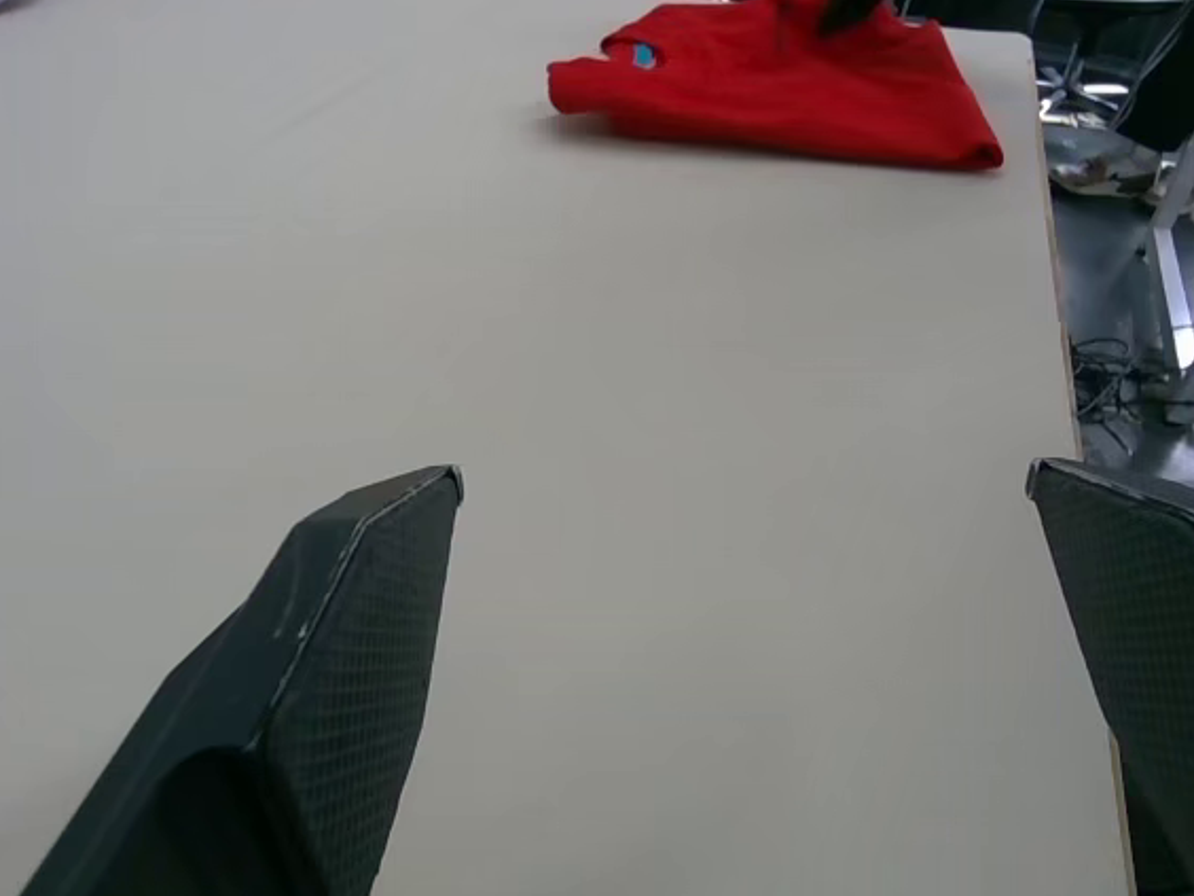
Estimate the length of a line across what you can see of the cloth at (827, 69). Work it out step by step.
Real span ~ 22.1 cm
Opposite edges: (602, 45), (967, 84)
Span in pixels = sqrt((967 - 602)**2 + (84 - 45)**2) = 367 px
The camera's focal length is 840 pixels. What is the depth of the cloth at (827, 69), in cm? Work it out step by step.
Distance = focal length * real span / span in pixels = 840 * 22.1 / 367 = 50.6 cm
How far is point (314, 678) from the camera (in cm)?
6.2
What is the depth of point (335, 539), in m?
0.073
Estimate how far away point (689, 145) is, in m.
0.456
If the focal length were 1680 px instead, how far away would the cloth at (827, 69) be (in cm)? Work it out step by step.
Distance = focal length * real span / span in pixels = 1680 * 22.1 / 367 = 101.2 cm
